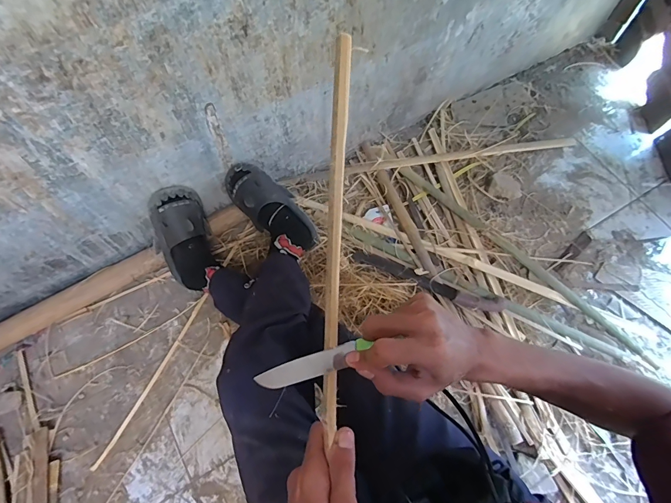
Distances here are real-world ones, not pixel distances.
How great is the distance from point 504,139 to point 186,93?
1.058 m

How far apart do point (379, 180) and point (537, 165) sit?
1.855 ft

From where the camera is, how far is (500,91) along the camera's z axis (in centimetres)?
136.4

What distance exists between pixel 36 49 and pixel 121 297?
0.673 metres

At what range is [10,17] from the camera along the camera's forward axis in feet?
1.640

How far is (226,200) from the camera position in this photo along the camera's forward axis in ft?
3.606

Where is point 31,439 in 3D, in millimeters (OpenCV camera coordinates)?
(-719, 447, 868)

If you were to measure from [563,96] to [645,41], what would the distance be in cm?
34.8

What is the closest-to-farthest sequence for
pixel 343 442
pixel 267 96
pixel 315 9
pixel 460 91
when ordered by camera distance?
pixel 343 442 < pixel 315 9 < pixel 267 96 < pixel 460 91

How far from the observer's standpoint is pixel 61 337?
3.265ft

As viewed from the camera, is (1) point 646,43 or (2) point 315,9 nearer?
(2) point 315,9

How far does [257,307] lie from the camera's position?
696mm

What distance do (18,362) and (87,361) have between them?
0.169 metres

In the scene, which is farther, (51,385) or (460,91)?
(460,91)

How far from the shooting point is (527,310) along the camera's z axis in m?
1.001

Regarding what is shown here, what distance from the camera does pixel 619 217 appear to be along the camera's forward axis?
3.860ft

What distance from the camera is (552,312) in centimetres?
104.6

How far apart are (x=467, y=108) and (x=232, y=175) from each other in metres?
0.876

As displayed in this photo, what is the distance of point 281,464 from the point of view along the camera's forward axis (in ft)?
1.715

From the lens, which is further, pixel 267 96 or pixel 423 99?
pixel 423 99

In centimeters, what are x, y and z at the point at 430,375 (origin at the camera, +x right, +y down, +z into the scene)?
(8.6, 11.2, 33.1)

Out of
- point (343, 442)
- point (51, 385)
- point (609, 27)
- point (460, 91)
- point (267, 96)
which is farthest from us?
point (609, 27)

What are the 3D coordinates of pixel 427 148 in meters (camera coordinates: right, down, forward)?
(0.314, -0.351, 1.243)
